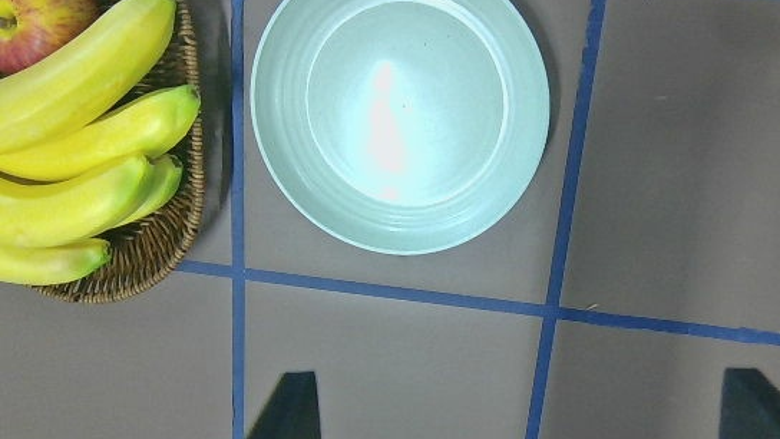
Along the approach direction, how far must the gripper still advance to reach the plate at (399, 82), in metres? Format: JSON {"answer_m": 0.31}
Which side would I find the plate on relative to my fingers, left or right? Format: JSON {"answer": "left"}
